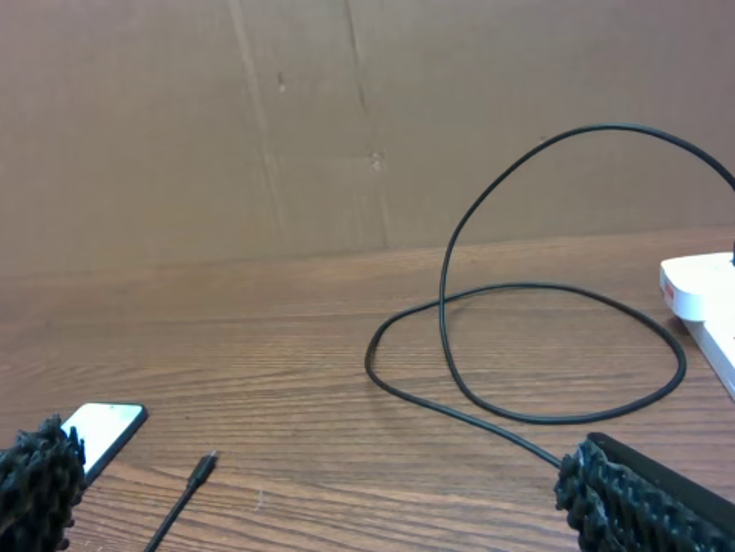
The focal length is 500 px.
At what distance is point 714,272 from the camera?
374 mm

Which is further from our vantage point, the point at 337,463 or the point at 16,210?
the point at 16,210

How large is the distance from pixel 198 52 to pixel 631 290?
56.1 cm

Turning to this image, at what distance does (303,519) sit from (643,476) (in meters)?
0.268

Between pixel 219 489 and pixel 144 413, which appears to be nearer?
pixel 219 489

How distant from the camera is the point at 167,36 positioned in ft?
2.001

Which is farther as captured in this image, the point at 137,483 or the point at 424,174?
the point at 424,174

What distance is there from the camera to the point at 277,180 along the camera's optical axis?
660 mm

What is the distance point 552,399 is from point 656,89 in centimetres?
35.7

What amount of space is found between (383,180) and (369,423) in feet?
1.127

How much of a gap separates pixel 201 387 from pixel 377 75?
39.3cm

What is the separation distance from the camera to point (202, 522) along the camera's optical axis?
314mm

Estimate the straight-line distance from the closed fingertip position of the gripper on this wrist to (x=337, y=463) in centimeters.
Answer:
26.4

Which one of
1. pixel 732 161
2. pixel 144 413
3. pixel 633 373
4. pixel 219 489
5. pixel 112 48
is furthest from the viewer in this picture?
pixel 112 48

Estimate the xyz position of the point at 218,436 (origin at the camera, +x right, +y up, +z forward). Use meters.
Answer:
(-0.119, -0.127, 0.387)

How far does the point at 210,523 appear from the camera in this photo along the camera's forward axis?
312 mm

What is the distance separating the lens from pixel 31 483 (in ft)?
0.241

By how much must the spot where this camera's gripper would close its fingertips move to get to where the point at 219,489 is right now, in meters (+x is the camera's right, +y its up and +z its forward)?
(-0.096, -0.113, 0.241)

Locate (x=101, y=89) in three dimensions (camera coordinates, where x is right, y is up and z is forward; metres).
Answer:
(-0.370, 0.260, 0.664)

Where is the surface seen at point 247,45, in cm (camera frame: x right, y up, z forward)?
(-14.7, 28.1, 59.3)

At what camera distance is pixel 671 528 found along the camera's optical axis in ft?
0.241

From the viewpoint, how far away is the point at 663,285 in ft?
1.317

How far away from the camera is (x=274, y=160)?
2.127 feet

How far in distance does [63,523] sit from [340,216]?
0.591 m

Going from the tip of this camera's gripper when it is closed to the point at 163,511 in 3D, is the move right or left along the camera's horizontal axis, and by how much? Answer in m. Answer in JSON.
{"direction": "left", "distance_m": 0.132}

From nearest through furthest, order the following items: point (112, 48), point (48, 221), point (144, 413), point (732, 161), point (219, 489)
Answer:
point (219, 489), point (144, 413), point (732, 161), point (112, 48), point (48, 221)

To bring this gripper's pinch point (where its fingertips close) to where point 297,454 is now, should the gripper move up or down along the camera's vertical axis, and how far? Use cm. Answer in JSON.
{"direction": "down", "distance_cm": 9.4}
